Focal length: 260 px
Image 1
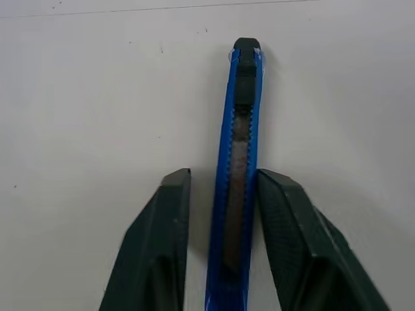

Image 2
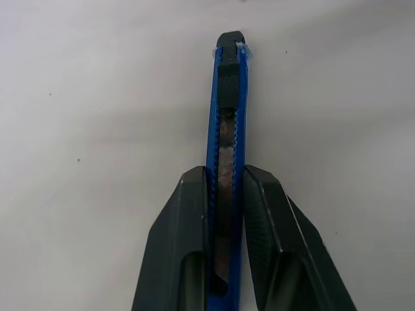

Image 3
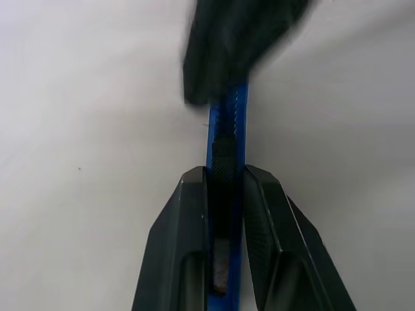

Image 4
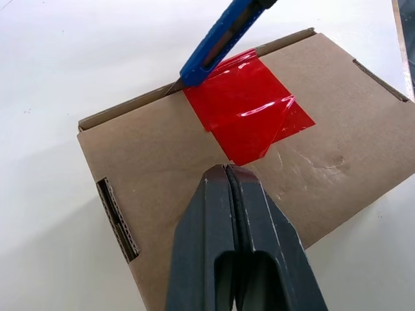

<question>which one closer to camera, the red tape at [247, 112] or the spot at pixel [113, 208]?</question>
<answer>It's the spot at pixel [113, 208].</answer>
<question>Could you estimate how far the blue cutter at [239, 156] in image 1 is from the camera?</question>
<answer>Estimated at 10.6 cm.</answer>
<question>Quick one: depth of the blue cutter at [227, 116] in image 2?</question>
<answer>Somewhere near 10.3 cm.</answer>
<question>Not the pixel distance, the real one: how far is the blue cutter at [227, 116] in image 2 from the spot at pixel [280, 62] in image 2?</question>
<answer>Somewhere around 4.0 cm.</answer>
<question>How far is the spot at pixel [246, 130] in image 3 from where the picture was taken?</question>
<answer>The spot at pixel [246, 130] in image 3 sits about 10.7 cm away.</answer>
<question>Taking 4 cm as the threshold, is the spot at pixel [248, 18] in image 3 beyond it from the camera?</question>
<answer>yes</answer>
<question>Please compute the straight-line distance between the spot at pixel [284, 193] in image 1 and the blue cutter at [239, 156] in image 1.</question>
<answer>Close to 3.1 cm.</answer>
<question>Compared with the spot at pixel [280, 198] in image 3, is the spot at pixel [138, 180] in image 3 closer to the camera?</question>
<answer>no</answer>
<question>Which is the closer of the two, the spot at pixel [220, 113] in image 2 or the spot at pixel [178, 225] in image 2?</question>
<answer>That would be the spot at pixel [178, 225] in image 2.</answer>
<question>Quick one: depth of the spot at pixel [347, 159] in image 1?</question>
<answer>It's roughly 9.7 cm from the lens.</answer>
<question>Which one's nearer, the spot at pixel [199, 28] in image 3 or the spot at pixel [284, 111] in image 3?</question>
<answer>It's the spot at pixel [199, 28] in image 3.</answer>
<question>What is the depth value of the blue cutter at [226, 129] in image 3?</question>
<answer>It's 9.8 cm away.</answer>
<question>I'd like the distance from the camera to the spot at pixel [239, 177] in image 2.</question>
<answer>Depth: 9.2 cm.</answer>
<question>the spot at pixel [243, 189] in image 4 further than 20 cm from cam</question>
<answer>no</answer>
